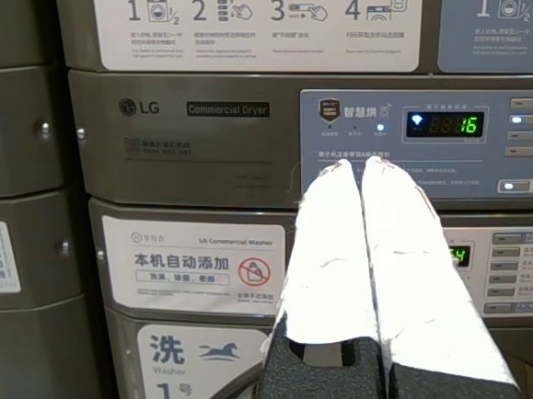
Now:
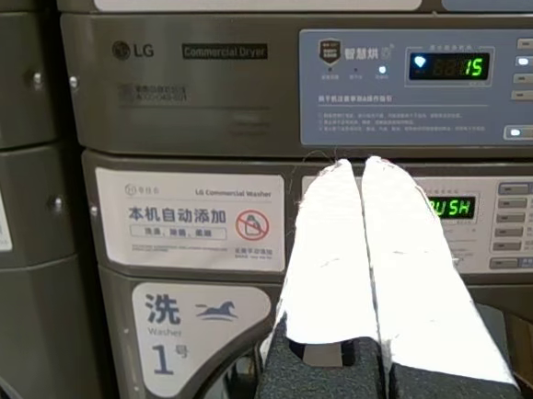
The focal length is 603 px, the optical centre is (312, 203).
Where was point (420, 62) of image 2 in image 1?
[417, 120]
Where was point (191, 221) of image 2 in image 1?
[195, 267]
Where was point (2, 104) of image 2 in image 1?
[11, 154]
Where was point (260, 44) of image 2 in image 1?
[263, 103]
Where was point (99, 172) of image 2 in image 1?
[106, 220]
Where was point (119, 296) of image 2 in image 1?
[124, 336]
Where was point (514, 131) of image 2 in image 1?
[507, 185]
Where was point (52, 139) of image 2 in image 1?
[59, 185]
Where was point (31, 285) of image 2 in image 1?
[39, 325]
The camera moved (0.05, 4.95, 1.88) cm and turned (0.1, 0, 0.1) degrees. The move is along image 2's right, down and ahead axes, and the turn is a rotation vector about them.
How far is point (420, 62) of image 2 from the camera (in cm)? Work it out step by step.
Same point in image 1: (417, 120)
Lens distortion: small
Without the rotation = (417, 120) rotated by (-0.1, 0, -0.1) degrees = (417, 121)
Disparity in y = 121 - 62 = 59 px
Pixels from centre = 121 - 203 = -82 px
Depth = (focal length · move down - pixels from centre · move ahead) / disparity = (603 · 4.95 - (-82) · 1.88) / 59 = (2984.85 - (-154.16)) / 59 = 3139.01 / 59 = 53.2 cm
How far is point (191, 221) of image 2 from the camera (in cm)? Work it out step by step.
Same point in image 1: (195, 267)
Lens distortion: small
Without the rotation = (195, 267) rotated by (-0.1, 0, -0.1) degrees = (195, 268)
Disparity in y = 268 - 221 = 47 px
Pixels from centre = 268 - 203 = 65 px
Depth = (focal length · move down - pixels from centre · move ahead) / disparity = (603 · 4.95 - 65 · 1.88) / 47 = (2984.85 - 122.2) / 47 = 2862.65 / 47 = 60.9 cm
